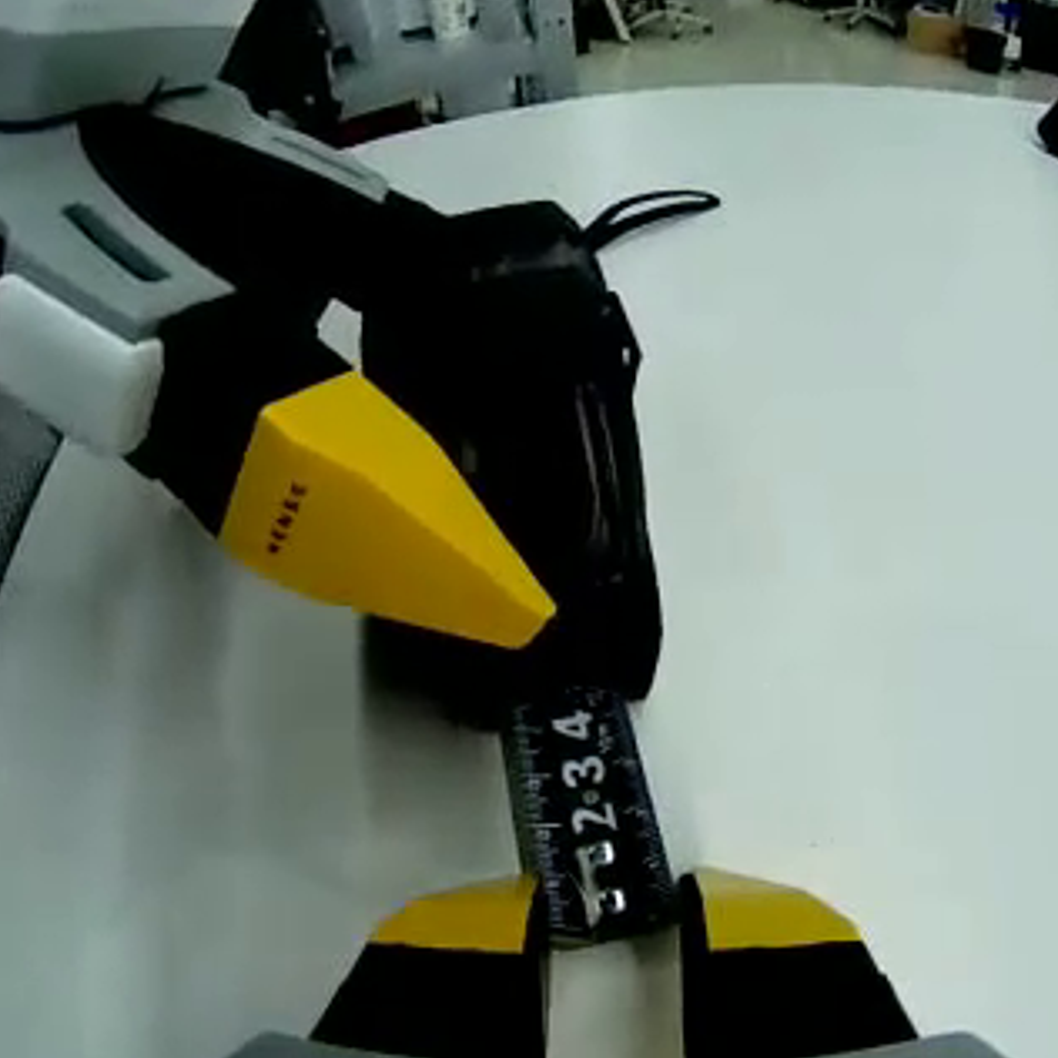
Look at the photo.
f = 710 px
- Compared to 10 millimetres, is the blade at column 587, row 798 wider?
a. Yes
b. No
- a
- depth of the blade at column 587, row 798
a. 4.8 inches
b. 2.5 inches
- a
